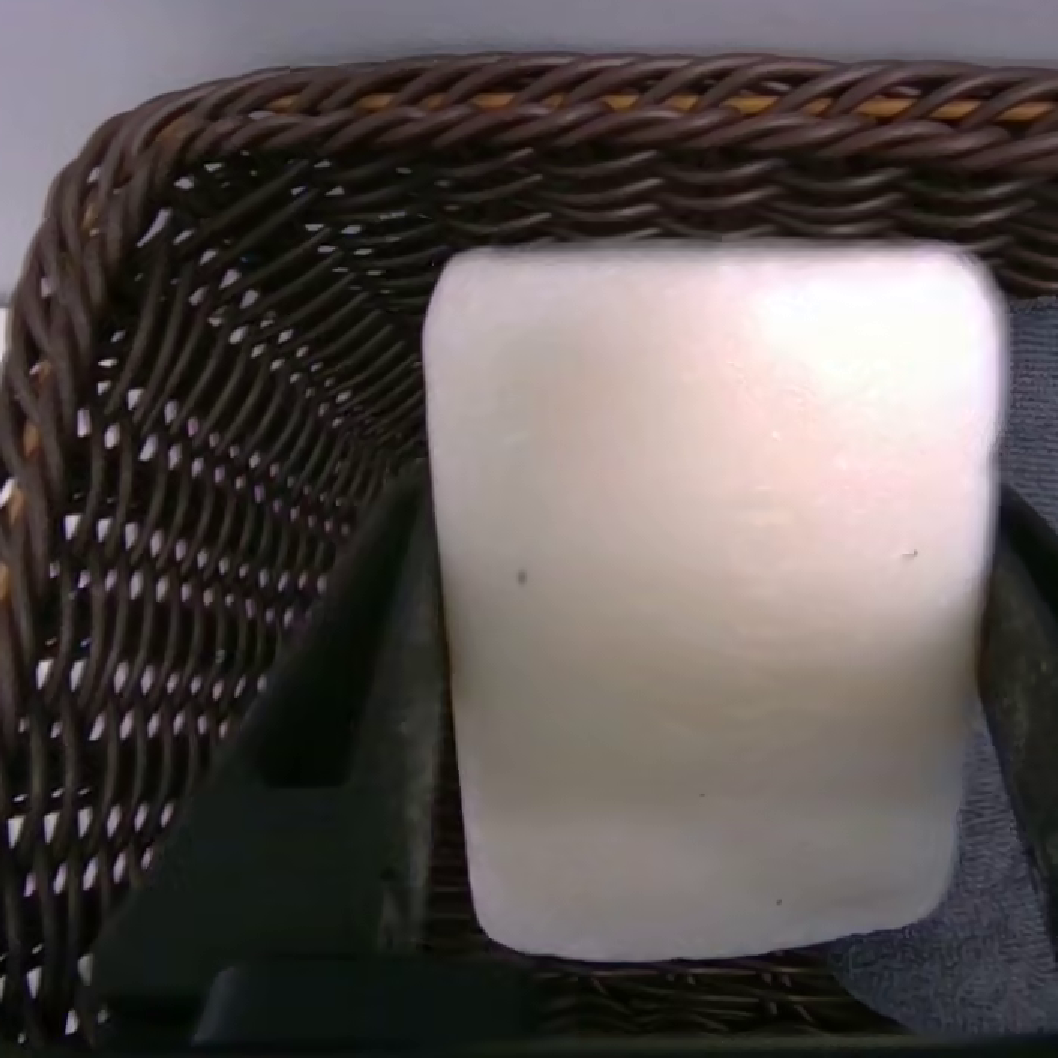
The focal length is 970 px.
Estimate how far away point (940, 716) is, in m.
0.112
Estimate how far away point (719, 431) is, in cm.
10.4
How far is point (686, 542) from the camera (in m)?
0.106
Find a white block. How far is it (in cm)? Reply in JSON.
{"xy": [716, 407], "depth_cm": 10.3}
